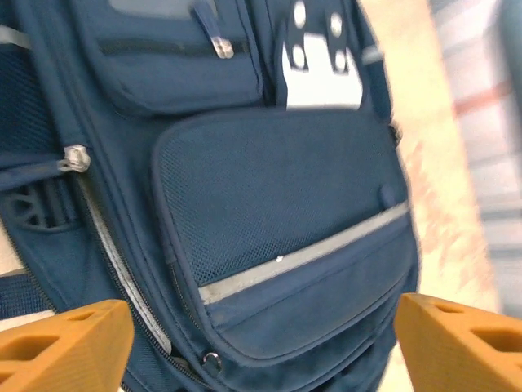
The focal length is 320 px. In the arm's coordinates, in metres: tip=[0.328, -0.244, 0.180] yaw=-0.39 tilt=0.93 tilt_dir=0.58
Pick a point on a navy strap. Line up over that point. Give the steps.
Navy strap: at (20, 300)
Where the gripper would land: (153, 297)
Offset right in the image ≈ -0.055 m
Offset up in the image ≈ -0.002 m
Image right, in the arm's axes = (cos(yaw), sin(yaw)) = (cos(-0.39), sin(-0.39)) = (0.925, -0.380)
Image up, in the arm's axes = (-sin(yaw), cos(yaw)) = (0.380, 0.925)
Move = offset right × image right + offset up × image up = -0.055 × (0.925, -0.380) + (-0.002) × (0.380, 0.925) = (-0.052, 0.019) m
New position = tip + move = (0.328, -0.244) + (-0.052, 0.019) = (0.276, -0.225) m
Length of the move = √((-0.052)² + 0.019²) = 0.055 m
Lined up already (within 0.02 m)? 0.055 ≥ 0.02, so no
